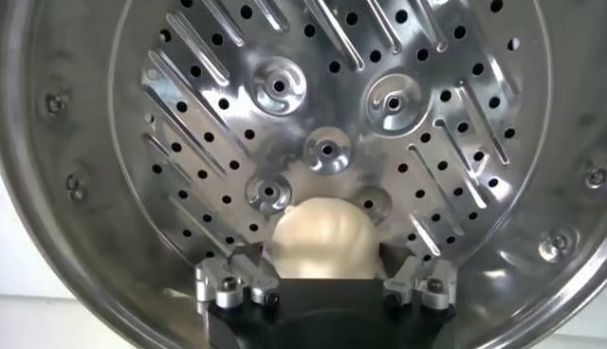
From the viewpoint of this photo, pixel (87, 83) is 16.7 cm away.
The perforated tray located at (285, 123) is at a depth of 20.4 cm.
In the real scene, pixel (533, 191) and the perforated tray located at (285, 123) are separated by 17.0 cm, point to point.
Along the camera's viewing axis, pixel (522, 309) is 18.8 cm out.
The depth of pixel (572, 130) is 17.9 cm.
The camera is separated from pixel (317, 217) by 23.1 cm.
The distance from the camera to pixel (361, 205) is 22.8 cm.
